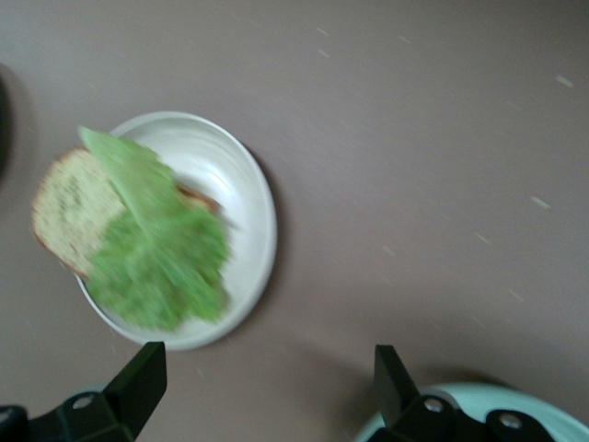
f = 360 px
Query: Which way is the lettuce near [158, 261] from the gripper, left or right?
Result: left
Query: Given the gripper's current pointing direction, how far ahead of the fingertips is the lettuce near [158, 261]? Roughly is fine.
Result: 5 inches
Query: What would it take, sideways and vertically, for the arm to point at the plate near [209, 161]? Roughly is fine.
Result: left by 3 inches, then up by 4 inches
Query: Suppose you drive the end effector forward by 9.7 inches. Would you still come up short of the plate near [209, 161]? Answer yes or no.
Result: no
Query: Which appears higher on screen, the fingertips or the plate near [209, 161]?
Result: the plate near [209, 161]
